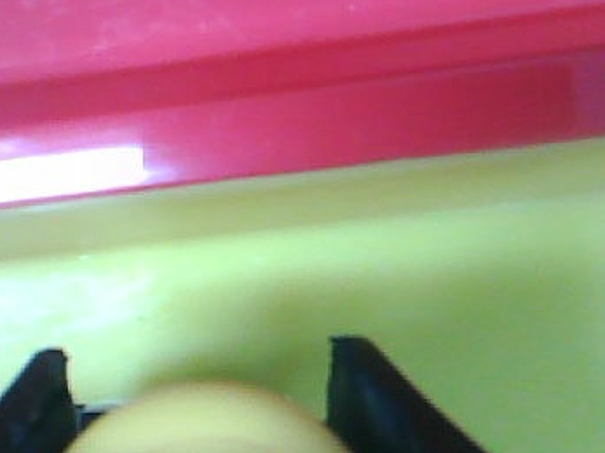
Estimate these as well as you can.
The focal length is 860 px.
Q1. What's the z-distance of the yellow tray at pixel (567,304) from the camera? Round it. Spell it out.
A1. seven inches

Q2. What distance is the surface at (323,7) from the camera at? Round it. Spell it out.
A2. seven inches

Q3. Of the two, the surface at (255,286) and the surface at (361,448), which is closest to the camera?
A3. the surface at (361,448)

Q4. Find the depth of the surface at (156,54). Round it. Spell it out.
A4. seven inches

